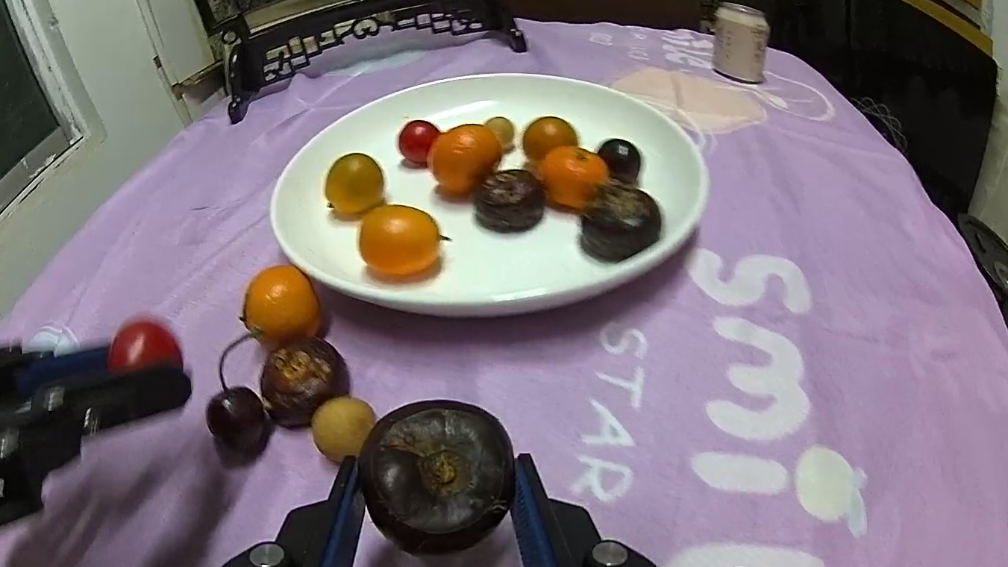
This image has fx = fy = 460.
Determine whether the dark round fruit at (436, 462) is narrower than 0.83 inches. No.
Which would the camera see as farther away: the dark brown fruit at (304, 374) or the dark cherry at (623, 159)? The dark cherry.
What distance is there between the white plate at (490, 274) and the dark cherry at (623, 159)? 4.2 inches.
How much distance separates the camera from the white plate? 8.6 inches.
